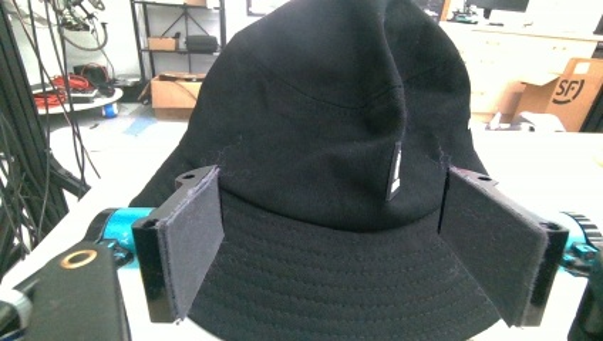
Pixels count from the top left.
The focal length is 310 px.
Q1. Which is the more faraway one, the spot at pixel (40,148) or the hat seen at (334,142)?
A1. the spot at pixel (40,148)

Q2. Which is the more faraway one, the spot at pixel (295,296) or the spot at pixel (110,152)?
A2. the spot at pixel (110,152)

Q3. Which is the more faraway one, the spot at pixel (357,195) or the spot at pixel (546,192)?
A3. the spot at pixel (546,192)

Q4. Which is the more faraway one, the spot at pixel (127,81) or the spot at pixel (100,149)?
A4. the spot at pixel (127,81)

